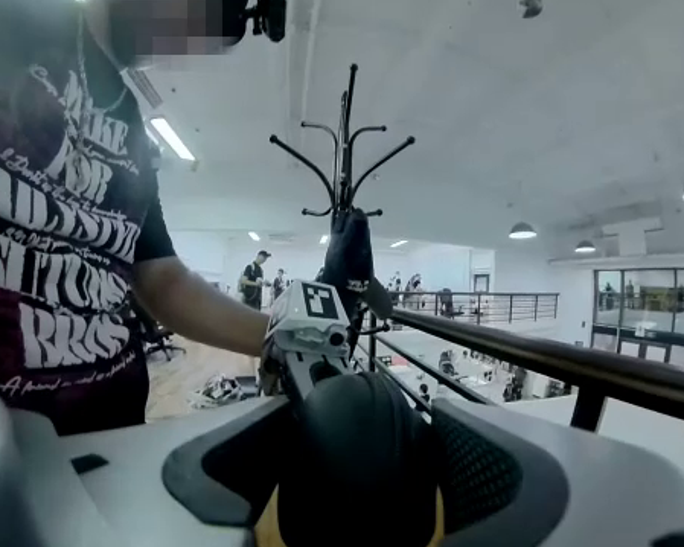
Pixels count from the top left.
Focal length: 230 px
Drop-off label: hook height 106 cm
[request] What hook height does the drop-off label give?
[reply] 106 cm
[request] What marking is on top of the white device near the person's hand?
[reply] It has a black and white square marker pattern on it.
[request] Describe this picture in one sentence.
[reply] A person in a dark printed T-shirt reaches toward a device beside a black coat stand and a railing, on an upper level overlooking a large bright indoor space with other people in the background.
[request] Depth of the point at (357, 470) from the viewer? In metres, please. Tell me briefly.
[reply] I'd estimate 0.08 meters.
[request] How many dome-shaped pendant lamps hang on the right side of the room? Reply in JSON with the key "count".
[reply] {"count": 2}
